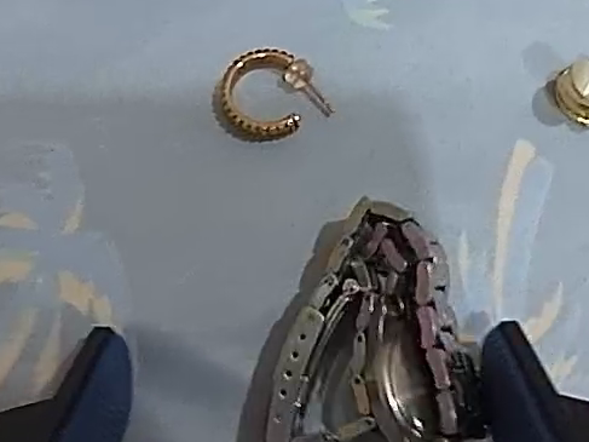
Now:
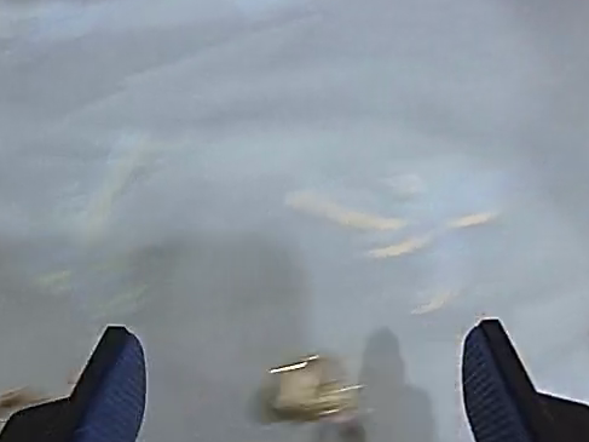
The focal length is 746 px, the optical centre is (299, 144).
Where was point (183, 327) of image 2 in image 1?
[450, 15]
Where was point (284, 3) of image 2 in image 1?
out of view
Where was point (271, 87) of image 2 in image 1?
out of view
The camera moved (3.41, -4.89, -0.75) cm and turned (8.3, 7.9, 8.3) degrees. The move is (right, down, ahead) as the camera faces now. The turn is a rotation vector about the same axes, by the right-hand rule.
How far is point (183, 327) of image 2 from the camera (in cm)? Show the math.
Same point in image 1: (450, 15)
Lens distortion: small
Corrected for the turn = (450, 15) rotated by (-8.3, -7.9, -8.3) degrees = (332, 113)
Disparity in y = 113 − 327 = -214 px
Pixels from centre = 113 − 144 = -31 px
Depth = (focal length × move down − pixels from centre × move ahead) / disparity = (746 × (-4.89) − (-31) × (-0.75)) / (-214) = (-3647.94 − 23.25) / (-214) = -3671.19 / (-214) = 17.2 cm
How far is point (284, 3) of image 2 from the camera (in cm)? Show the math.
Same point in image 1: out of view, so can't triangulate
Depth ≈ 21.5 cm
